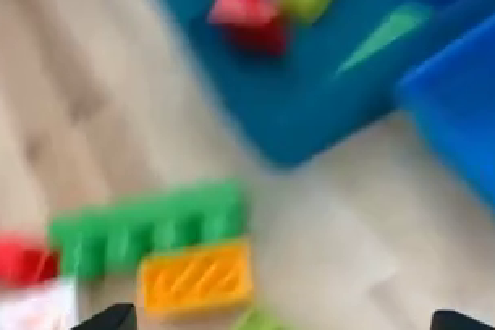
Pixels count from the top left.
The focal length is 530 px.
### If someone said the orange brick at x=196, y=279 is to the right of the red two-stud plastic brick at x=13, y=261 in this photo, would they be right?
yes

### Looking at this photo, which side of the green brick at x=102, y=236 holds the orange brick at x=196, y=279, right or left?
right

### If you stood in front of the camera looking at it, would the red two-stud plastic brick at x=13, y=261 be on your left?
no

